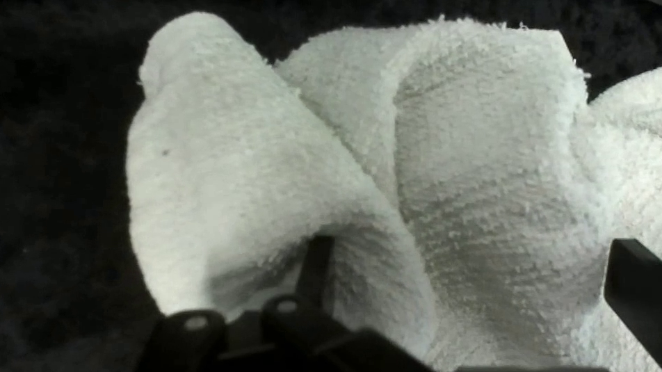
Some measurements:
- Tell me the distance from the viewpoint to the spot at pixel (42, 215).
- 0.164 metres
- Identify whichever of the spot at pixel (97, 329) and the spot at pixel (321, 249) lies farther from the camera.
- the spot at pixel (97, 329)
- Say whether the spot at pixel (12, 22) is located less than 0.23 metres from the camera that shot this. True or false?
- true
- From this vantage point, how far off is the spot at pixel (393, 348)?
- 0.092 metres
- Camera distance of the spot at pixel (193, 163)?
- 0.134 metres
